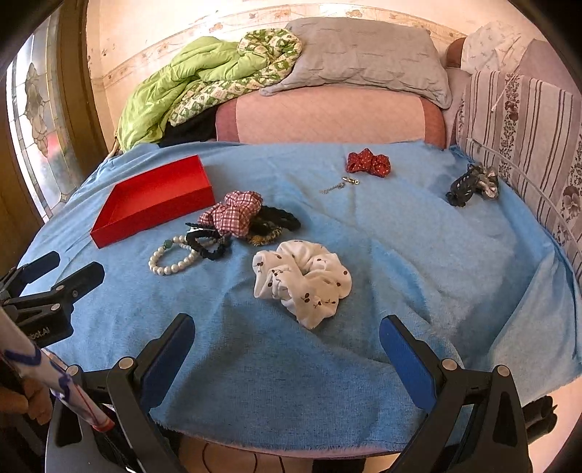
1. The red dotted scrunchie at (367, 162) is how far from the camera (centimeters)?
38.2 cm
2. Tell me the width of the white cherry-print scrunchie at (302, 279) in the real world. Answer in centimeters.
8.0 cm
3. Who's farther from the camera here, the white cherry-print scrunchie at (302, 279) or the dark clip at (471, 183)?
the dark clip
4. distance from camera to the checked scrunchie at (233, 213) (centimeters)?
24.3 cm
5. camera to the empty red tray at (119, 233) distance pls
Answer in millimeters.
297 mm
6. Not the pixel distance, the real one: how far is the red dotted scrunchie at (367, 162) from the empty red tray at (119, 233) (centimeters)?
46.3 cm
